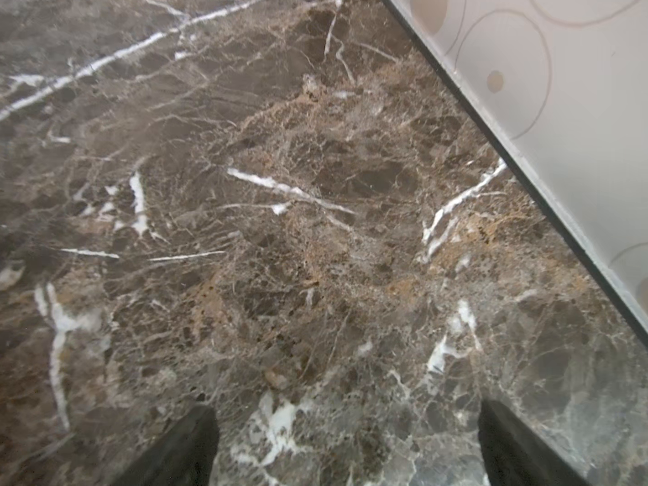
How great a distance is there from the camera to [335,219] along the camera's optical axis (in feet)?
0.634

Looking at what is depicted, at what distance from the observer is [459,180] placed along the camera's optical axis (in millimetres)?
208

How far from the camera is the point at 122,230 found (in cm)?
18.6

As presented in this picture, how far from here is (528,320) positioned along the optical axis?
0.573 feet

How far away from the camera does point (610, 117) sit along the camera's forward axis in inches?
7.92

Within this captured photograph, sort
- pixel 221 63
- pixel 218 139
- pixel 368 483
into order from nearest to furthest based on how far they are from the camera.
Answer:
1. pixel 368 483
2. pixel 218 139
3. pixel 221 63

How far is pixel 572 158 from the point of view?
9.22 inches

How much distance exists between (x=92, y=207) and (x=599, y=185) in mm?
352

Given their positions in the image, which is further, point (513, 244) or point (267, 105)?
point (267, 105)

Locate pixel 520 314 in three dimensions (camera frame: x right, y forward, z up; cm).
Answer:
(11.9, 17.6, -4.0)

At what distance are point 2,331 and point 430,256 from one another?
22.9 centimetres

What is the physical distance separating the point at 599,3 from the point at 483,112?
4.39 inches

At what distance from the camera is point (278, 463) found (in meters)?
0.147

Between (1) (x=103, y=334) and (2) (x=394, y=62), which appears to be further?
(2) (x=394, y=62)

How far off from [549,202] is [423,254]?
164 millimetres

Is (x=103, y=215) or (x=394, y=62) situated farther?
(x=394, y=62)

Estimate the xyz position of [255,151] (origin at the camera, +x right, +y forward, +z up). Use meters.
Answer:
(-0.045, 0.209, 0.057)

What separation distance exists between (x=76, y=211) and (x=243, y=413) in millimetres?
144

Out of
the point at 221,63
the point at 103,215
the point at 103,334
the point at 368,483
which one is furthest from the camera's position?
the point at 221,63

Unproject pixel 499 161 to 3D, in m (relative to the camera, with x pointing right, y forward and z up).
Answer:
(0.129, 0.215, 0.056)

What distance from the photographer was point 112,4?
25.2 cm

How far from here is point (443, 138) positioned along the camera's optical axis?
220mm

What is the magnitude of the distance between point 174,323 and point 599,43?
312mm
